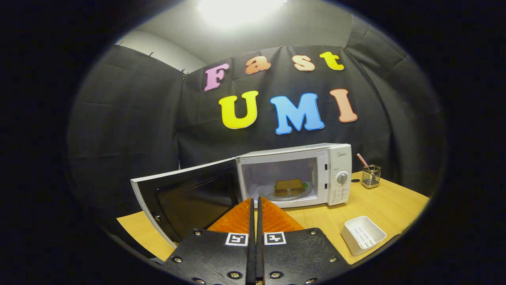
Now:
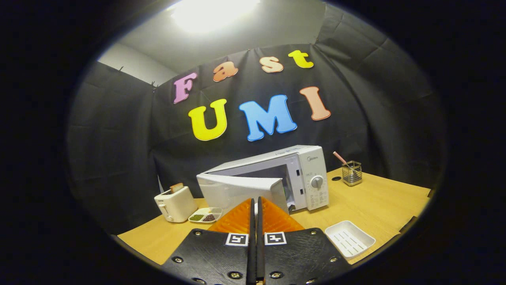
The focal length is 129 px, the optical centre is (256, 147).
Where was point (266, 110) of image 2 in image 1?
[296, 106]
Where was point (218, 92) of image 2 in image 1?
[249, 83]
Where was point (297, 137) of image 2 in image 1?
[323, 136]
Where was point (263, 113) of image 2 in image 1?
[293, 109]
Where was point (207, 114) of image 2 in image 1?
[238, 104]
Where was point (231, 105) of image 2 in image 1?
[262, 97]
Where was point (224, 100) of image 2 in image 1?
[256, 92]
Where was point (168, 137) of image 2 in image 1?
[195, 123]
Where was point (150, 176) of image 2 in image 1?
[172, 158]
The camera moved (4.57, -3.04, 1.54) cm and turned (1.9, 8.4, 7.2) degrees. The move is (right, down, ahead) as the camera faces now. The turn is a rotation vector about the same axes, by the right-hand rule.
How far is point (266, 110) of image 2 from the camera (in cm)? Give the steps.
Same point in image 1: (296, 106)
Lens distortion: too large to triangulate
Depth by eye ≈ 81.2 cm
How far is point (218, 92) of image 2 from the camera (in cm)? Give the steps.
Same point in image 1: (249, 83)
Lens distortion: too large to triangulate
Depth by eye ≈ 86.3 cm
